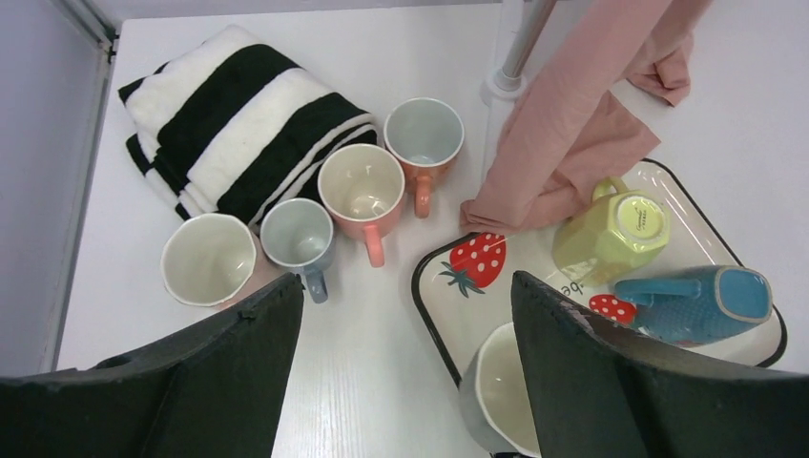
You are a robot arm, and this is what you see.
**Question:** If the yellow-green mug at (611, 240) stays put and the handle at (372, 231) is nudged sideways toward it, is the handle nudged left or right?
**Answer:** right

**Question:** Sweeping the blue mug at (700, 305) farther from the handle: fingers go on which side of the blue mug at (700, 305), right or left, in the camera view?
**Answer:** left

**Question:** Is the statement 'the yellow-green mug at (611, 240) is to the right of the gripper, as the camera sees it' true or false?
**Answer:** true

